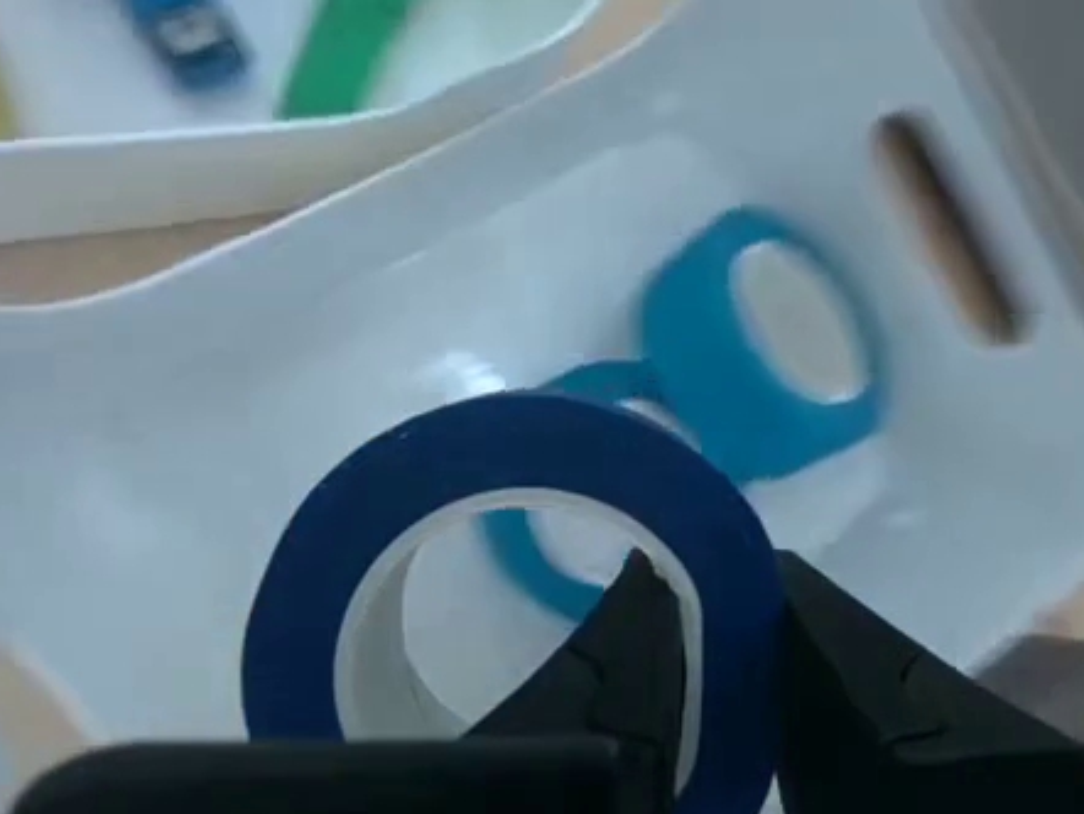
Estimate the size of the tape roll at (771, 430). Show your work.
Real size ≈ 5.6 cm
Edges: (700, 236), (823, 457)
Apparent size = √((823 - 700)² + (457 - 236)²) = 253 px
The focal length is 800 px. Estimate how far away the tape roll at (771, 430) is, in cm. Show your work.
Distance = focal length × real size / apparent size = 800 × 5.6 / 253 = 17.7 cm
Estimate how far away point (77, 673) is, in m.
0.17
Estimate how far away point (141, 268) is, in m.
0.18
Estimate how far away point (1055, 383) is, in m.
0.17
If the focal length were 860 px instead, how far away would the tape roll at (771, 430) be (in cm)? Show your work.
Distance = focal length × real size / apparent size = 860 × 5.6 / 253 = 19.0 cm
